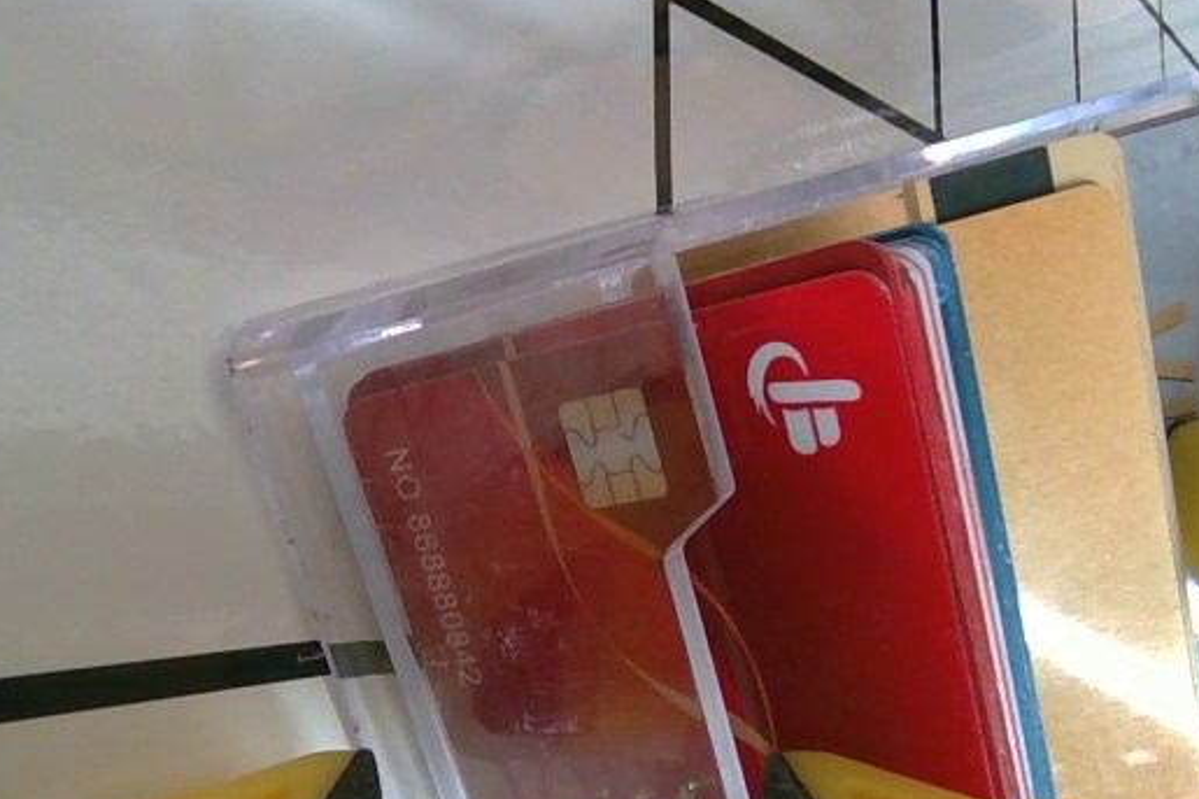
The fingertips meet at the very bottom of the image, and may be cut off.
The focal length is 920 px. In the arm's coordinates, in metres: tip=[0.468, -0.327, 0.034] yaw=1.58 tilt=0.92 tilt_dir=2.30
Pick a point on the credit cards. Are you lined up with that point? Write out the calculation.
Credit cards: at (839, 571)
Where the gripper would land, going straight down: (568, 795)
Offset right in the picture ~ 0.008 m
Offset up in the picture ~ 0.024 m
Picture right, in the arm's axes = (cos(yaw), sin(yaw)) = (cos(1.58), sin(1.58)) = (-0.009, 1.000)
Picture up, in the arm's axes = (-sin(yaw), cos(yaw)) = (-1.000, -0.009)
Move = offset right * picture right + offset up * picture up = 0.008 * (-0.009, 1.000) + 0.024 * (-1.000, -0.009) = (-0.024, 0.008) m
Goal = tip + move = (0.468, -0.327) + (-0.024, 0.008) = (0.444, -0.319) m
Length of the move = sqrt((-0.024)**2 + 0.008**2) = 0.025 m
Lined up (within 0.02 m)? 0.025 >= 0.02, so no
